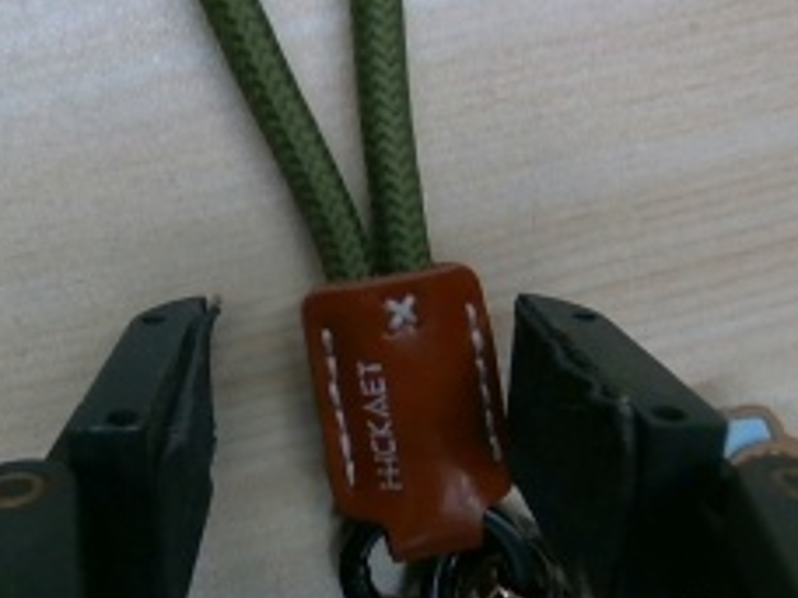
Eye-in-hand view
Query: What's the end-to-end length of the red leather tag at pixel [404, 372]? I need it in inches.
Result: 1.5
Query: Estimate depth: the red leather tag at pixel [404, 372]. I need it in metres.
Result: 0.100
